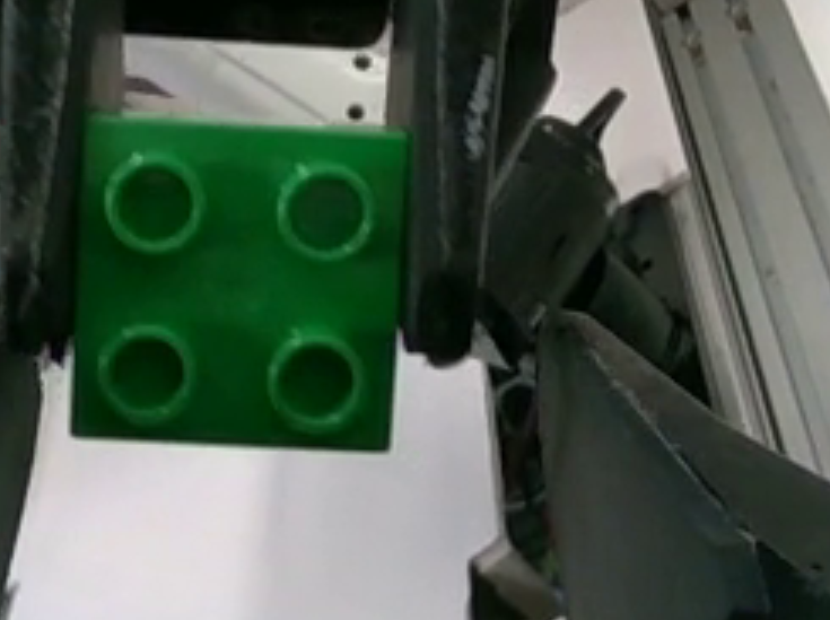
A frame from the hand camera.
- Would the small green brick at (242,245) make it through a 1 centimetre-wide passage? Return JSON.
- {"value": false}
- what depth is the small green brick at (242,245) at
I need it in centimetres. Return JSON.
- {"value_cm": 12.6}
